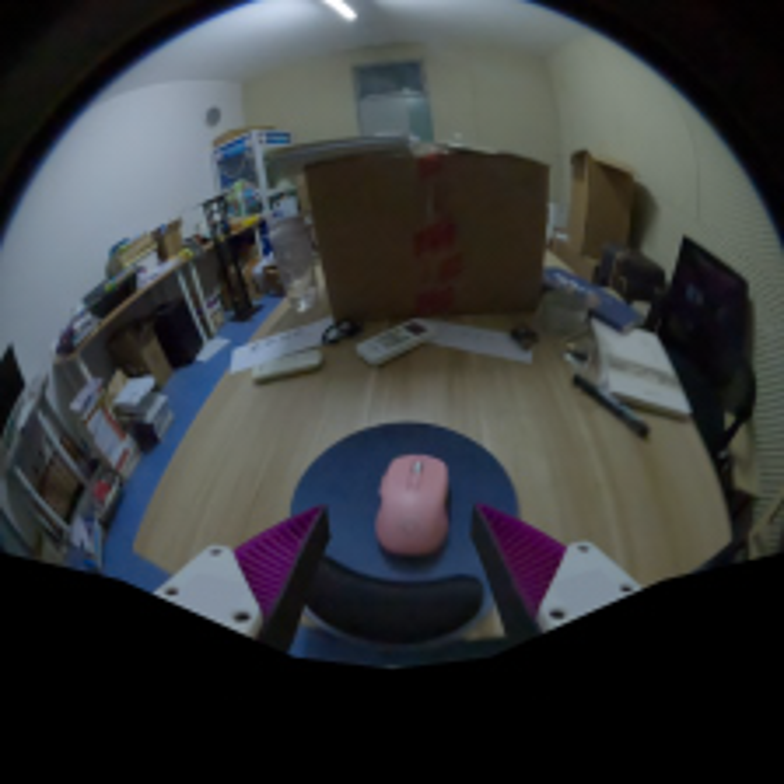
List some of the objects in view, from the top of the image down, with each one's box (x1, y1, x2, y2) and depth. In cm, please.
cardboard box: [304, 147, 550, 322]; 46.1 cm
cardboard box: [567, 150, 634, 259]; 137.3 cm
clear plastic cup: [270, 217, 318, 312]; 54.5 cm
cardboard box: [150, 220, 182, 262]; 174.5 cm
white remote control: [357, 318, 434, 364]; 47.7 cm
white notebook: [592, 318, 693, 420]; 38.5 cm
white paper sheet: [231, 318, 332, 374]; 56.1 cm
white paper sheet: [430, 318, 532, 364]; 49.6 cm
white remote control: [252, 350, 322, 382]; 48.1 cm
black marker pen: [574, 374, 651, 438]; 35.0 cm
dark blue mouse pad: [290, 424, 518, 606]; 31.8 cm
pink computer mouse: [374, 455, 448, 556]; 26.6 cm

